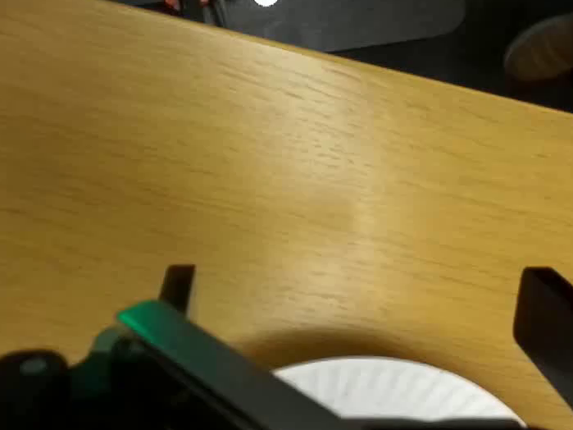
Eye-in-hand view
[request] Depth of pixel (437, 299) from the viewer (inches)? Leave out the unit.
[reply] 10.9
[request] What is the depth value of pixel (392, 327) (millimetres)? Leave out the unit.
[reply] 275
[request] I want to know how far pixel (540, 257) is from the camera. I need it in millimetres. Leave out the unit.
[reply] 283
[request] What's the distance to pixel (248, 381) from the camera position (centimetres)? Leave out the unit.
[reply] 9.4
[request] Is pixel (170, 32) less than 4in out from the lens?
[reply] no
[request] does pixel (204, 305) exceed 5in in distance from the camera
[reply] yes
